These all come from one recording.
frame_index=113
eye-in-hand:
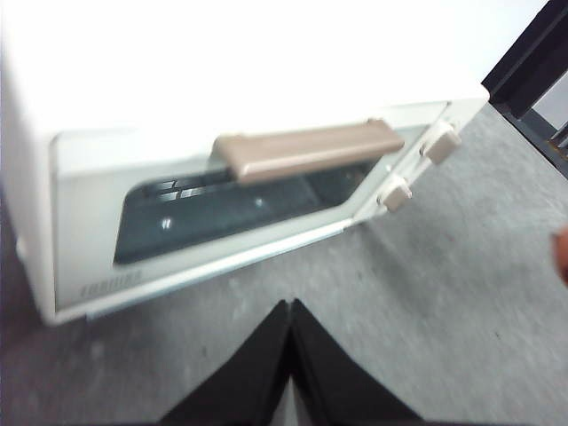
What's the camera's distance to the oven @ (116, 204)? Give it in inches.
8.5 inches.
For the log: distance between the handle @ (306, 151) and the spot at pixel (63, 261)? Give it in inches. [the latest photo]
6.0 inches.
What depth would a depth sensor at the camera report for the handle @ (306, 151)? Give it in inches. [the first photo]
9.1 inches.
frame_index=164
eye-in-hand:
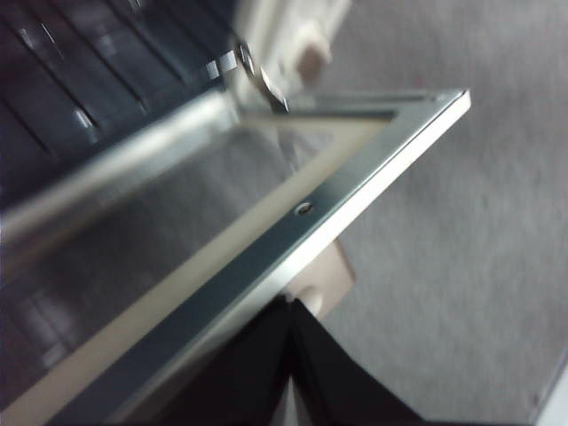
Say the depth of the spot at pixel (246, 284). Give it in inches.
4.0 inches.
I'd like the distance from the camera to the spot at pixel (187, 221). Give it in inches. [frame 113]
10.8 inches.
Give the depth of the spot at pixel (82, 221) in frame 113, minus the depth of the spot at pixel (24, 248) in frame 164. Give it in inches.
-1.5 inches.
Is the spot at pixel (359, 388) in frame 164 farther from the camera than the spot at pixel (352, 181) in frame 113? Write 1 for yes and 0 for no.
0
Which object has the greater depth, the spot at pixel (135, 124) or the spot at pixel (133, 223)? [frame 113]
The spot at pixel (133, 223).
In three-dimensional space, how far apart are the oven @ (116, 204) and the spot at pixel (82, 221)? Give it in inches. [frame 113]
0.7 inches.
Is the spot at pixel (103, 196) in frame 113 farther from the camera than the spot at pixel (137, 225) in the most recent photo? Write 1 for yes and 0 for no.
0
